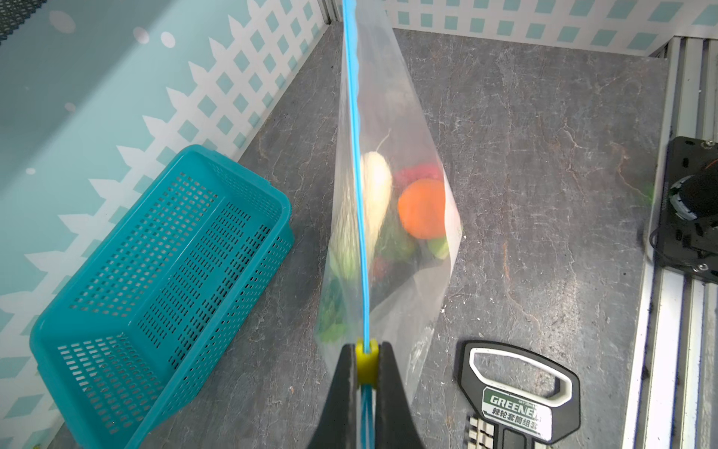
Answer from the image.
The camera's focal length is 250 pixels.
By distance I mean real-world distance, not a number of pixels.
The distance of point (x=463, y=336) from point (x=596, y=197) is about 279 millimeters.
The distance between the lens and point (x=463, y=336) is 344 millimeters.
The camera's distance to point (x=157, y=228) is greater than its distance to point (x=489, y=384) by 135 millimeters.
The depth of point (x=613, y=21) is 463 millimeters.
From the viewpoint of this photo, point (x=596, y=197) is 375 millimeters away.
